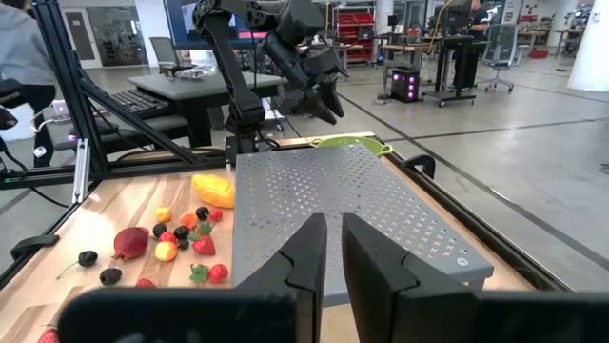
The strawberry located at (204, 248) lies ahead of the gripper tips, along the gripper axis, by 31 centimetres.
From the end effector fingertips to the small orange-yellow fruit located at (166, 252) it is 44 centimetres.
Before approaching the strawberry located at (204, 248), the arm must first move 17 centimetres to the left and 22 centimetres down.
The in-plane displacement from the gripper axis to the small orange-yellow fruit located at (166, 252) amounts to 23 centimetres to the left and 22 centimetres down.
